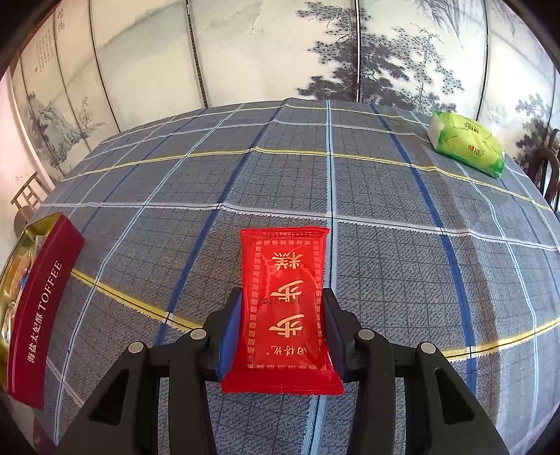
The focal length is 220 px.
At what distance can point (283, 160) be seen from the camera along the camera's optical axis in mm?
240

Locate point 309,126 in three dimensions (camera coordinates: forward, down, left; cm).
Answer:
(30.7, -17.5, -4.5)

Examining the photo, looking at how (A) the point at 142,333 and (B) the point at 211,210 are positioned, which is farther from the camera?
(B) the point at 211,210

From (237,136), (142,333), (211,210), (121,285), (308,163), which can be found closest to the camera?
(142,333)

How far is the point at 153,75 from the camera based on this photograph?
50.2cm

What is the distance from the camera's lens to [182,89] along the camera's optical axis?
0.558 metres

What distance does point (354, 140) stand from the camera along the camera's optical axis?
268 millimetres

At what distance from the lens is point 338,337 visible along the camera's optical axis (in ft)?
0.255

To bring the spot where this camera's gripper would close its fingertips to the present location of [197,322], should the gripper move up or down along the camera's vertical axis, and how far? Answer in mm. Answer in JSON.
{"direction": "down", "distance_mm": 18}

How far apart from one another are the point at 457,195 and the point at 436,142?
0.385 feet

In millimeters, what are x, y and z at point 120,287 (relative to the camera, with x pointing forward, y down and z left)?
(143, 43, 136)

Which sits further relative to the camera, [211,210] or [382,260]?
[211,210]

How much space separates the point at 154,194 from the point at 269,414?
0.822ft

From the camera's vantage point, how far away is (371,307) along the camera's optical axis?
0.396 feet

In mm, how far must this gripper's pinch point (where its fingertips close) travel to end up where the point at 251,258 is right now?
30

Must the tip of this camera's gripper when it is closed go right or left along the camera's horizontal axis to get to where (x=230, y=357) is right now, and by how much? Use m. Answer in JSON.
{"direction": "left", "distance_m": 0.022}

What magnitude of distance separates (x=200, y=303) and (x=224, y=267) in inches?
1.24

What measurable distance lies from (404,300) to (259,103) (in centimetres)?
50.3

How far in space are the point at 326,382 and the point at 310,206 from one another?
0.138 m

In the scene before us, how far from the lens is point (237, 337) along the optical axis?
9.5 centimetres

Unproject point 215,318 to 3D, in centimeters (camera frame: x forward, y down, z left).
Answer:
(8.8, 3.6, 2.9)

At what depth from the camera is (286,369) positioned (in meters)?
0.090

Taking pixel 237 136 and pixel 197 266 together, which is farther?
pixel 237 136

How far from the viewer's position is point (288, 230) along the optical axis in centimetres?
14.0

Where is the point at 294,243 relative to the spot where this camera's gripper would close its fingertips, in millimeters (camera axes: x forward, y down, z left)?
(4, -33, -8)

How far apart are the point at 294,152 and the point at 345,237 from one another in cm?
14.5

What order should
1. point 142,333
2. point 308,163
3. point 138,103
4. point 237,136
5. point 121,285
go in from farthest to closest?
point 138,103 > point 237,136 > point 308,163 > point 121,285 > point 142,333
